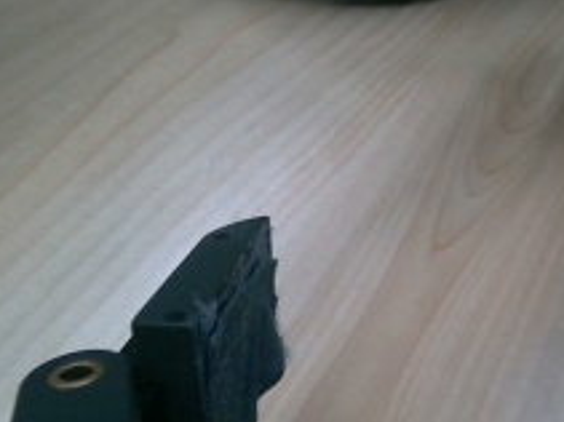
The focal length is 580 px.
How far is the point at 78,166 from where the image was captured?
199mm

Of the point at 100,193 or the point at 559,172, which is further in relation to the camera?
the point at 559,172

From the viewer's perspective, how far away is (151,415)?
7.5 centimetres

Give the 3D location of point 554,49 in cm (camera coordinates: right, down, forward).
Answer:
(13.8, -8.3, 28.2)

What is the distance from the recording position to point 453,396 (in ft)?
0.571

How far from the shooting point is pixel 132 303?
0.579 feet

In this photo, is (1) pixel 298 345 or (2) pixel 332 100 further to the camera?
(2) pixel 332 100

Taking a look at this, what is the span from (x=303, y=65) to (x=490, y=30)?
10.5cm

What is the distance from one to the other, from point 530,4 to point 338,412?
0.245 meters

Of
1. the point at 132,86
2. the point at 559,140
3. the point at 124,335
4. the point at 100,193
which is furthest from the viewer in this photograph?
the point at 559,140

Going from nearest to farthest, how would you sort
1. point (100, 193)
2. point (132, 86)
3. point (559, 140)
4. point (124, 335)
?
point (124, 335) → point (100, 193) → point (132, 86) → point (559, 140)

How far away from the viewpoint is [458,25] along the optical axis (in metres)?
0.276

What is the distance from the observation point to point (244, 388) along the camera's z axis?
89 mm

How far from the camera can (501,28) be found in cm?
28.2

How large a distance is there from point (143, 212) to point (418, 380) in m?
0.102

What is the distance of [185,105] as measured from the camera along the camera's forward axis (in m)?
0.220

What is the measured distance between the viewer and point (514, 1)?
0.297 metres

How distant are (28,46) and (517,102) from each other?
0.641 ft

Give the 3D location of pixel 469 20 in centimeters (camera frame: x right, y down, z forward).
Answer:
(9.2, -9.4, 28.0)

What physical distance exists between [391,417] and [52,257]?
110mm

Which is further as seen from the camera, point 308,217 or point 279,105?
point 279,105

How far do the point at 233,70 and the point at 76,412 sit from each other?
184mm

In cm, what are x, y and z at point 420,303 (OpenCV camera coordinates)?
(4.7, 3.1, 19.1)
